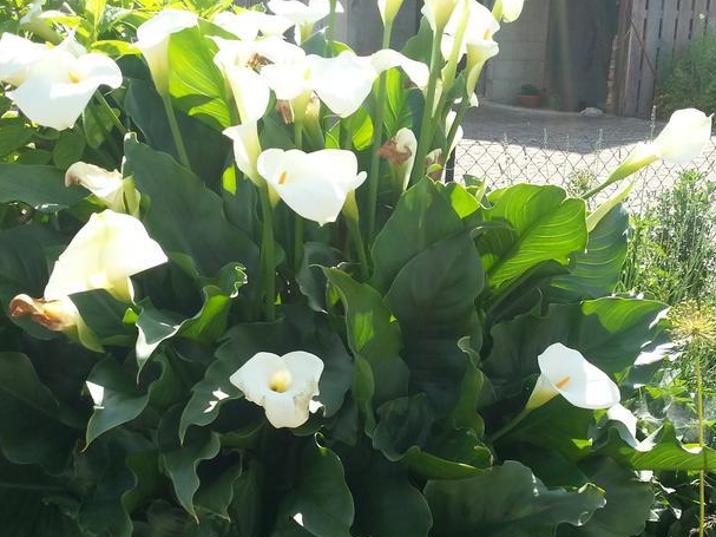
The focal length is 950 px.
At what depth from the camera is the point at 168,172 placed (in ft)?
6.64

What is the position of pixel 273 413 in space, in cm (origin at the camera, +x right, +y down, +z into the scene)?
(-14, 24, 158)

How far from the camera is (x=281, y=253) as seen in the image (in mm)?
2023

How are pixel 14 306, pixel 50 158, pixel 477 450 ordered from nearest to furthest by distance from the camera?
pixel 14 306 → pixel 477 450 → pixel 50 158

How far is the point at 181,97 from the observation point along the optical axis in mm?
2179

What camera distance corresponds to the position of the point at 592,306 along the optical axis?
225cm

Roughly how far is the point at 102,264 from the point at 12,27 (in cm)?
88

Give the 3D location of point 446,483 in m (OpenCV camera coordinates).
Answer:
(0.18, 0.44, 1.94)

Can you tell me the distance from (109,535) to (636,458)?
117 cm

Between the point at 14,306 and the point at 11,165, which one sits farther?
the point at 11,165

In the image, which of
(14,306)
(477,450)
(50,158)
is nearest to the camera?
(14,306)

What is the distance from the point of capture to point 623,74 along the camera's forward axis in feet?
50.7

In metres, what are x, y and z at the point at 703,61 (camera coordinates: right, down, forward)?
(5.50, -3.28, 15.01)

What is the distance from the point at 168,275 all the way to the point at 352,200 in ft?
1.41

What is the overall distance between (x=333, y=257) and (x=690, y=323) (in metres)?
0.91

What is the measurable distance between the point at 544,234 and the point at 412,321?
370 mm

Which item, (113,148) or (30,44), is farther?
(113,148)

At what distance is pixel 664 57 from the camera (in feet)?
51.3

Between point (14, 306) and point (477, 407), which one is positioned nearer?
point (14, 306)

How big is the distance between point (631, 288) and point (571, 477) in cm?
184

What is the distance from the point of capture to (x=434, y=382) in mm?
2104

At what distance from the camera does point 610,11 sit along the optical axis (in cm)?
1667

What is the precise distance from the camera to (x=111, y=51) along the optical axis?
229 cm
